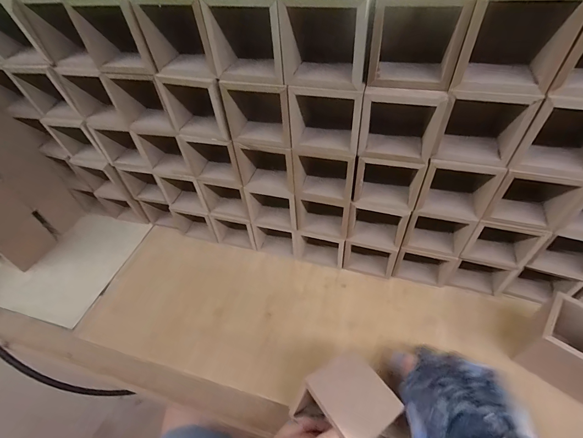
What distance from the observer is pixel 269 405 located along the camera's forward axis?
0.32m

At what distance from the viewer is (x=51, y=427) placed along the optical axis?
0.53 m

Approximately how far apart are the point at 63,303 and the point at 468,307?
0.50m

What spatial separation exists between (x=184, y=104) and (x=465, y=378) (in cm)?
37.1

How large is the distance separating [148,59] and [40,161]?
0.28 metres

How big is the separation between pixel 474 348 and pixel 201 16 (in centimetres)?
40.9

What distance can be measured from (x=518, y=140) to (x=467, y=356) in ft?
0.74

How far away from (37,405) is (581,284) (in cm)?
80.6

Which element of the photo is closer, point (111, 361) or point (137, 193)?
point (111, 361)

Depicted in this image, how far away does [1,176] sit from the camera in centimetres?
39.9

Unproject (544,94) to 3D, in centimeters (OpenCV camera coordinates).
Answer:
(17.4, -8.5, 21.4)

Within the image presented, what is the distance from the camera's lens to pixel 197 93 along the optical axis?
31.9 centimetres

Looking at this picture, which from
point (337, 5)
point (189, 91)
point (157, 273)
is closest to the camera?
point (337, 5)

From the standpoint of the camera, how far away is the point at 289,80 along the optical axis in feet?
0.83

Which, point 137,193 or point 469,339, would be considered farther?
point 137,193

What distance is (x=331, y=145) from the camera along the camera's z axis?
0.928ft

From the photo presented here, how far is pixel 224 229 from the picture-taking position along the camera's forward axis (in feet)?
1.48

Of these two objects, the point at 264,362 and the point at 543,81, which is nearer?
the point at 543,81

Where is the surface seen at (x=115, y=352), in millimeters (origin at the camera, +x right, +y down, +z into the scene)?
(-202, 154, 358)

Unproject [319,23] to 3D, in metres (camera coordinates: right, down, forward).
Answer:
(0.023, -0.162, 0.258)

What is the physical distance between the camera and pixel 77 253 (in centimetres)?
46.4

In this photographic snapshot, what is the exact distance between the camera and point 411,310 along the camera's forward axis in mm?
372

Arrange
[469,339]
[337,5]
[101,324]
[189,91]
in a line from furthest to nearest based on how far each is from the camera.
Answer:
[101,324] → [469,339] → [189,91] → [337,5]
